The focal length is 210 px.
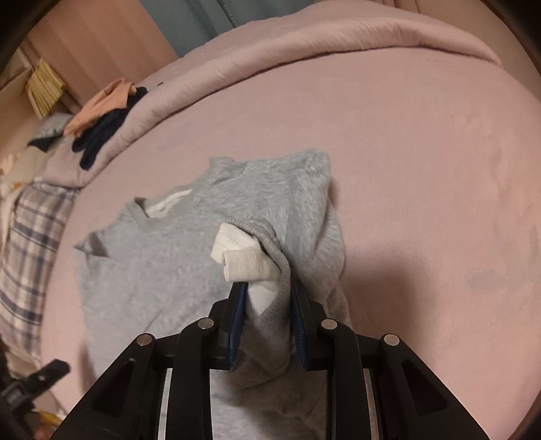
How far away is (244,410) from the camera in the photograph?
103 mm

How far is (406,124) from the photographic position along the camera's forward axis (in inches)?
6.56

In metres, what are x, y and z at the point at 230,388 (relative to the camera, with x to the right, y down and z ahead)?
(-0.028, 0.109, 0.114)

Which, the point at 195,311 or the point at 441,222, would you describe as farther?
the point at 195,311

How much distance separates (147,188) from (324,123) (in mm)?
279

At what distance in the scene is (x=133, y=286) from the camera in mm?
193

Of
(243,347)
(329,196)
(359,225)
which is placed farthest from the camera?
(329,196)

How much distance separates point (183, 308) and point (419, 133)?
281 millimetres

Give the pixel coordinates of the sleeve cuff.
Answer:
(271, 237)

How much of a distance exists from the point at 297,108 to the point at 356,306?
246 millimetres

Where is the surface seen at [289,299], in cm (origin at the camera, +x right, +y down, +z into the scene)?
(1.1, 3.6, 10.8)

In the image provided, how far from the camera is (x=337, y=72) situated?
0.26 m

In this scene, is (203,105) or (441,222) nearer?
(441,222)

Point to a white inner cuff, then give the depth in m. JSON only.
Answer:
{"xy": [240, 259], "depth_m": 0.110}

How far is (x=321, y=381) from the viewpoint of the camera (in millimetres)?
97

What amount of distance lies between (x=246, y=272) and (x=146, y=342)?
62 mm

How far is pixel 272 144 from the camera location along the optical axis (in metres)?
0.22

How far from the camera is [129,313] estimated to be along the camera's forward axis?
0.585ft

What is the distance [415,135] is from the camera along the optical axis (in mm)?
156
